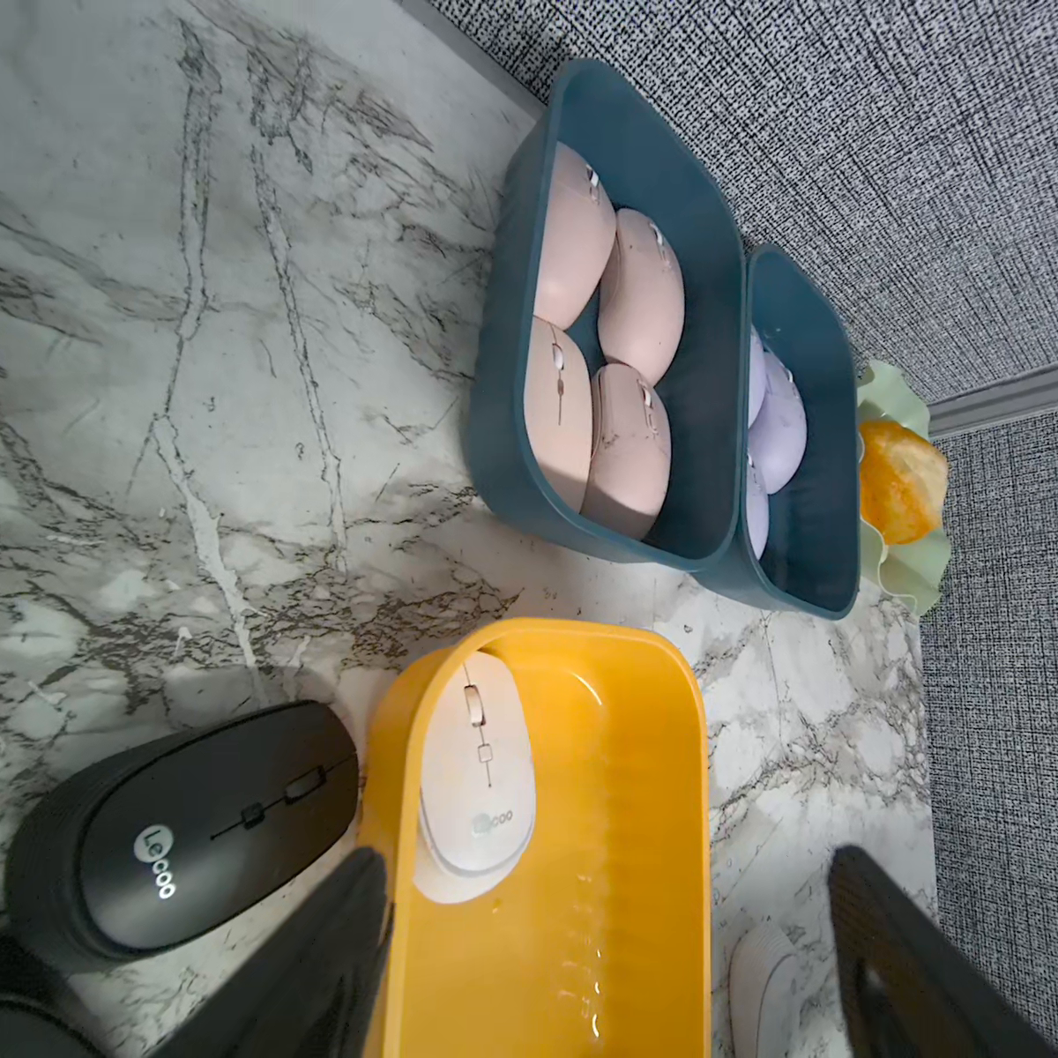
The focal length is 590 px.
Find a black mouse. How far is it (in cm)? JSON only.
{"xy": [187, 824], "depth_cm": 17.9}
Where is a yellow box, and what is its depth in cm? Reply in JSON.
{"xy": [563, 964], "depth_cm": 29.9}
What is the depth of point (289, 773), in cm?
20.5
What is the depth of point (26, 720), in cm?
17.9
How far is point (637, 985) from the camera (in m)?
0.30
